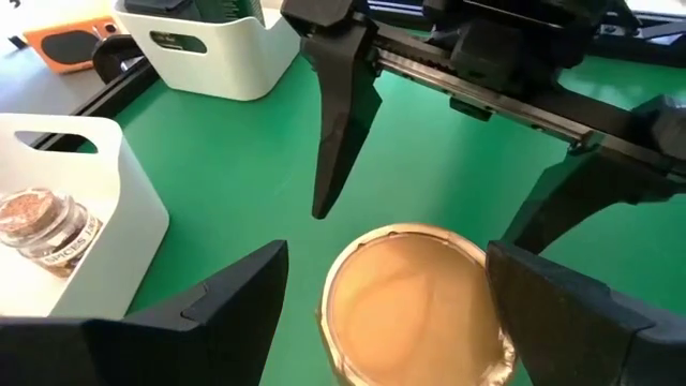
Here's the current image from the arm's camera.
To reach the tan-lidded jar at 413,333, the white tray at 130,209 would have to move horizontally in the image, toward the right.
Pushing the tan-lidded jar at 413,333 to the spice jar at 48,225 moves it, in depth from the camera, farther
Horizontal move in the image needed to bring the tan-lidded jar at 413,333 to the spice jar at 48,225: left.
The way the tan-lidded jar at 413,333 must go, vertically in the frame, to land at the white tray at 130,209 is up.
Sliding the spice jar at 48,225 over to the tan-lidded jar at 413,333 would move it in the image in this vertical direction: down.
